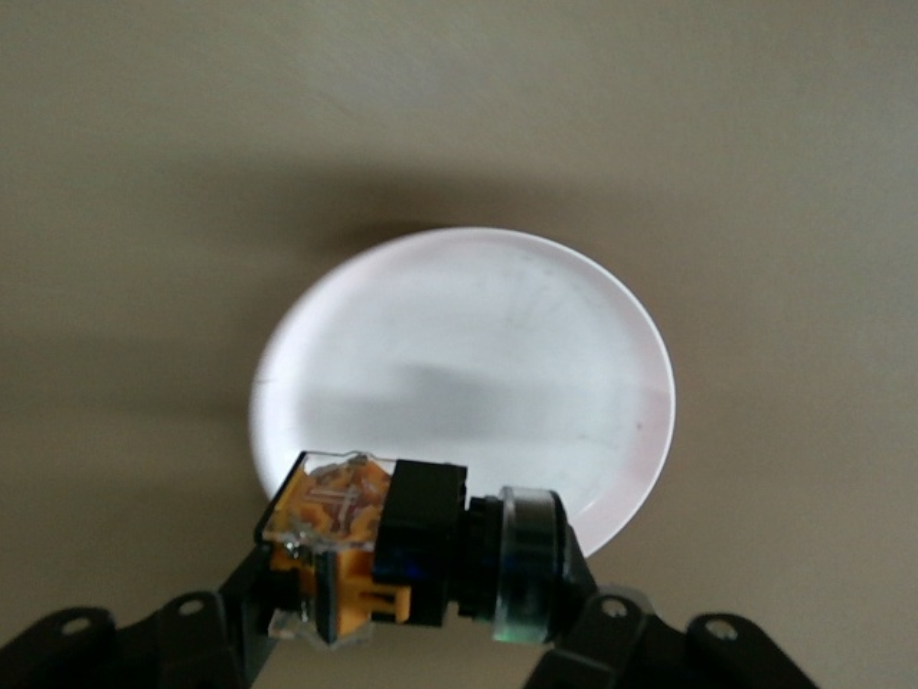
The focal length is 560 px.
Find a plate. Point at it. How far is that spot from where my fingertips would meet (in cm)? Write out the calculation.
Where the fingertips would meet: at (425, 549), depth ≈ 16.4 cm
Plate: at (489, 350), depth ≈ 25.0 cm
Forward = object depth - fingertip depth = 25.0 - 16.4 = 8.6 cm
Right of the fingertips ≈ 2.3 cm
Down from the fingertips ≈ -5.8 cm
Distance = √(forward² + right² + down²) = √(8.6² + 2.3² + (-5.8)²) = 10.6 cm
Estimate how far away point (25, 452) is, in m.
0.26
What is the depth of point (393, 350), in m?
0.25
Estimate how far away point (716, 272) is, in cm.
24.5
